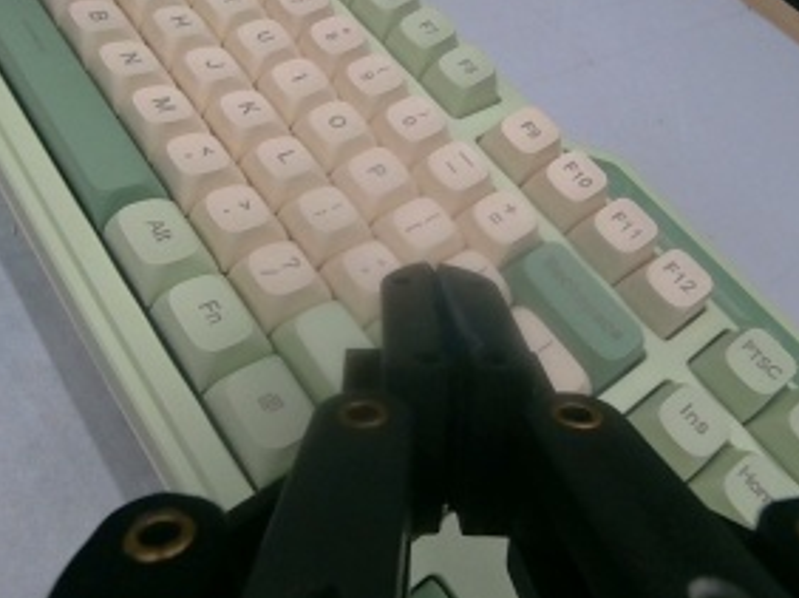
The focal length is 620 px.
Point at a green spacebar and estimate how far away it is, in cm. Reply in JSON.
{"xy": [111, 179], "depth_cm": 14.0}
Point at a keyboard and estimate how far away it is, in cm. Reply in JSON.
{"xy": [259, 137], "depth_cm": 15.8}
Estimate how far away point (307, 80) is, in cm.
17.0
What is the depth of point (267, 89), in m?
0.171
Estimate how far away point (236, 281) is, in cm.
13.7
